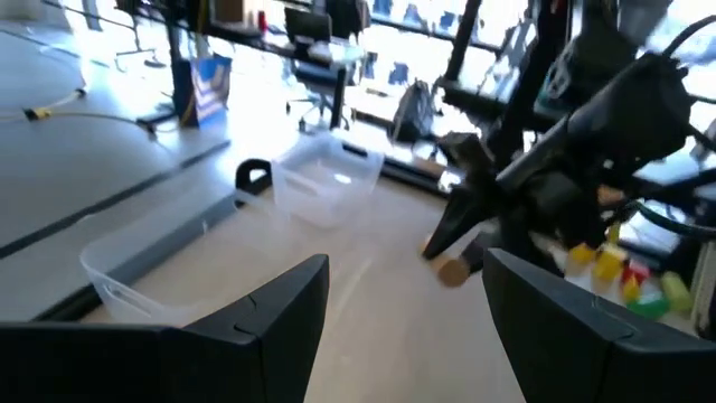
Q: What's the depth to the point at <585, 190> in cm?
A: about 28 centimeters
Q: How far into the scene is the point at <63, 59>, counting from the camera in cm?
A: about 341 centimeters
Q: Quick one: depth of the point at <188, 176> in cm?
A: about 221 centimeters
Q: depth of the point at <114, 199>
In cm, please.
A: about 188 centimeters
Q: Of the point at <694, 256> and the point at <399, 364>, which is a longer way from the camera?
A: the point at <694, 256>
Q: Let me know the depth of the point at <200, 31>. In cm, please.
A: about 217 centimeters
Q: how far is it the point at <188, 176> to the point at <585, 190>
In cm, please.
A: about 230 centimeters
